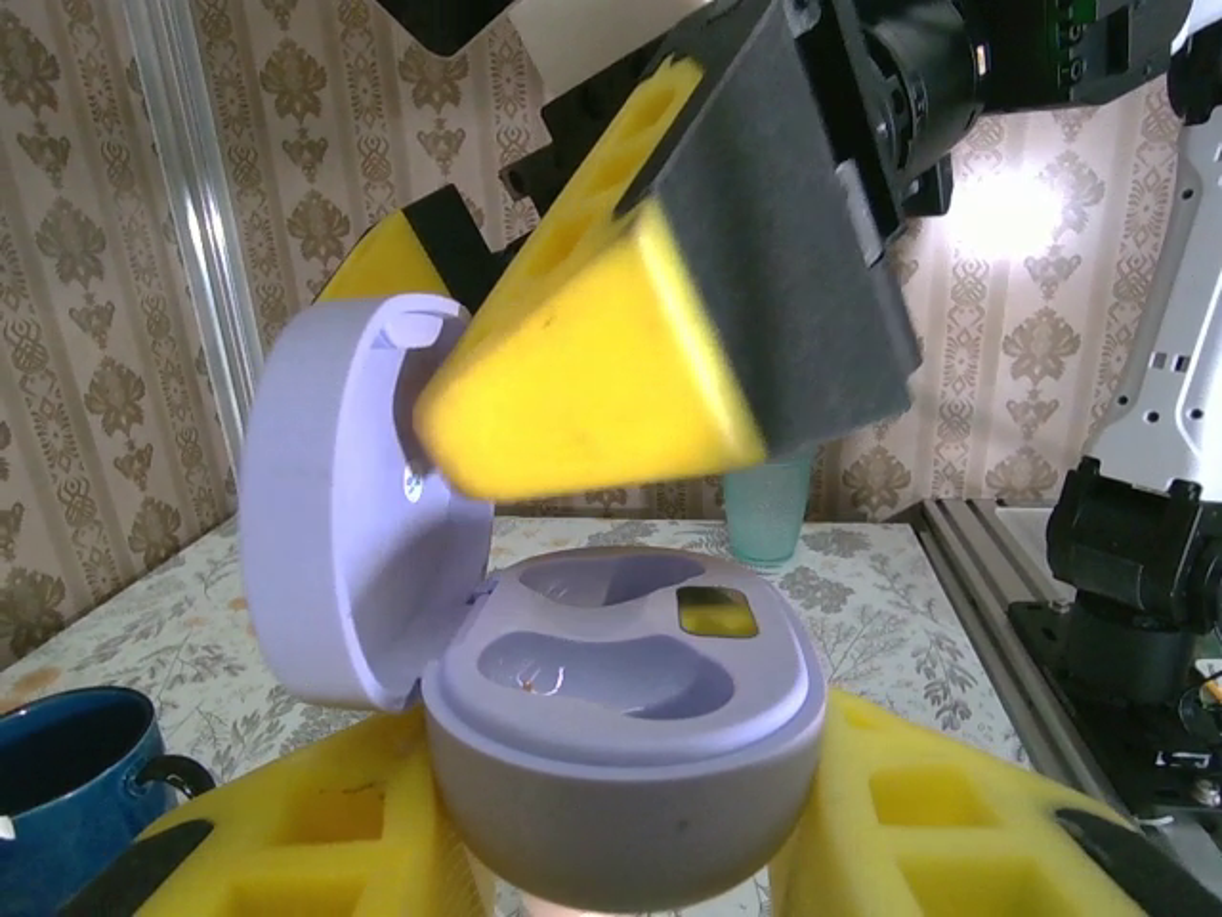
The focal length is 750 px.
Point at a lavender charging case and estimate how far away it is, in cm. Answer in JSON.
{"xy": [621, 797], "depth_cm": 5.4}
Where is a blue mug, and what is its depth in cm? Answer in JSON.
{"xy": [58, 841], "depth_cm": 31.2}
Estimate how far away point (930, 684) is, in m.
0.48
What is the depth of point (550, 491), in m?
0.09
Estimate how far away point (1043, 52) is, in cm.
19.9
